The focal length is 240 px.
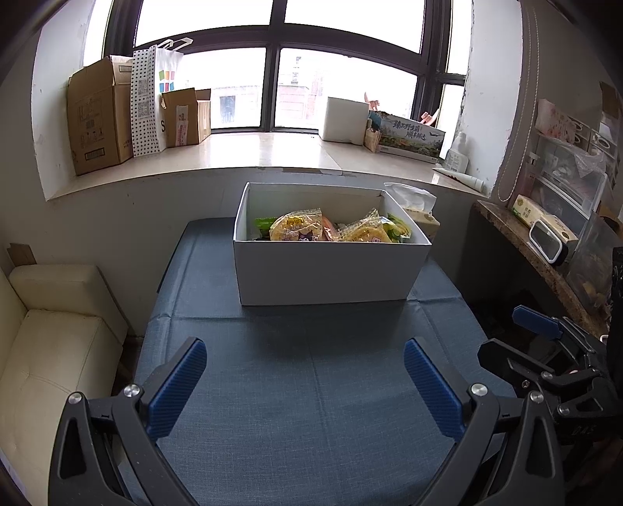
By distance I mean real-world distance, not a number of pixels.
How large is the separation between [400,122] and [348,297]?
731 millimetres

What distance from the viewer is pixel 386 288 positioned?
379mm

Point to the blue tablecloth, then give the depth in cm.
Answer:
(312, 382), 27.9 cm

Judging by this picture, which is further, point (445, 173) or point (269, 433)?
point (445, 173)

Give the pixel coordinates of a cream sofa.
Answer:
(51, 339)

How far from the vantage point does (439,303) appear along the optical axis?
1.324 ft

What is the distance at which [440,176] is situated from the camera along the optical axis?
0.67m

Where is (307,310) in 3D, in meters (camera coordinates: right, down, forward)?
(-0.001, 0.063, 0.369)

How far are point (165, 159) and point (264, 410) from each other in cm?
68.2

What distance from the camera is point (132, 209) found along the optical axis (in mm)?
486

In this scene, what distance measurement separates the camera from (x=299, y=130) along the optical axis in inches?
36.58

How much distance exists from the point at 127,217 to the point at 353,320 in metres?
0.60

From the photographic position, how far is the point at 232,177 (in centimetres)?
49.8

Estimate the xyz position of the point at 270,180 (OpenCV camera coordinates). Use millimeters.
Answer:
(-84, -206, 517)

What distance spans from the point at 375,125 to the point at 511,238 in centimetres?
60.6

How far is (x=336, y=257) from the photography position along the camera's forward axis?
1.052 feet

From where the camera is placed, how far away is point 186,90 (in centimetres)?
53.1

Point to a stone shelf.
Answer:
(535,261)

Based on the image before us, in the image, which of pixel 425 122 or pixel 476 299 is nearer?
pixel 425 122

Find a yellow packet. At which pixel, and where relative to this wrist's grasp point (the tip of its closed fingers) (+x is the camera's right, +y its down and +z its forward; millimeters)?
(298,228), offset (-13, -96, 217)

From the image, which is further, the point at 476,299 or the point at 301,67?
the point at 476,299

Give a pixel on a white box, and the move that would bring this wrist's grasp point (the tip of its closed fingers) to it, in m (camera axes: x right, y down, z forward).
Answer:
(327,269), offset (0.028, -0.036, 0.202)
